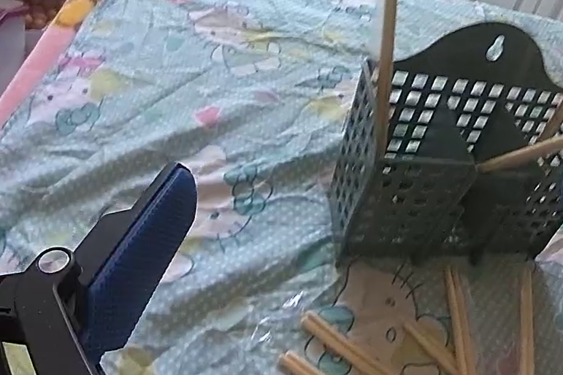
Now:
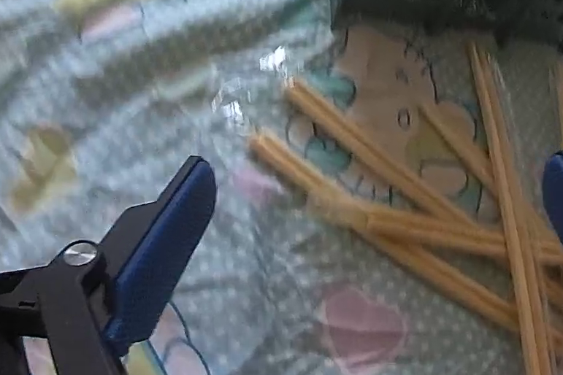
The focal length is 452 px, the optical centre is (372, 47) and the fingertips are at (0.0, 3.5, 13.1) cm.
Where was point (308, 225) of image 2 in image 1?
out of view
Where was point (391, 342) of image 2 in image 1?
out of view
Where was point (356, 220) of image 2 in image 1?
out of view
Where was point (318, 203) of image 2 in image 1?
out of view
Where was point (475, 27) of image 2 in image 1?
[452, 253]
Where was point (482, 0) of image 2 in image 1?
[459, 229]
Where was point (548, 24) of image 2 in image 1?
[515, 239]
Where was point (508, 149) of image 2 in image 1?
[471, 350]
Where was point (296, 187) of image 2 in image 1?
out of view
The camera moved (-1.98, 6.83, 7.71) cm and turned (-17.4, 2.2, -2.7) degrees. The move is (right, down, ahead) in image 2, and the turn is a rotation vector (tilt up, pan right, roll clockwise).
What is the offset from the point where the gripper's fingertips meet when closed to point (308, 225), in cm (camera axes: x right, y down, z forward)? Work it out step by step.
Same point in image 1: out of view, so can't triangulate
Estimated depth ~ 16.1 cm
Right of the camera ~ -2.4 cm
Down from the camera ~ 6.8 cm
Offset = (right, down, depth) - fingertips = (-2.4, 6.8, 16.1) - (0.0, 3.5, 13.1) = (-2.4, 3.3, 3.0) cm
Between the fingers? no
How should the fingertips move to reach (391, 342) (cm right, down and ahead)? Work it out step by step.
Same point in image 1: out of view, so can't triangulate
Estimated depth ~ 14.1 cm
Right of the camera ~ 0.7 cm
Down from the camera ~ 11.0 cm
Offset = (right, down, depth) - fingertips = (0.7, 11.0, 14.1) - (0.0, 3.5, 13.1) = (0.7, 7.5, 1.0) cm
Between the fingers? no
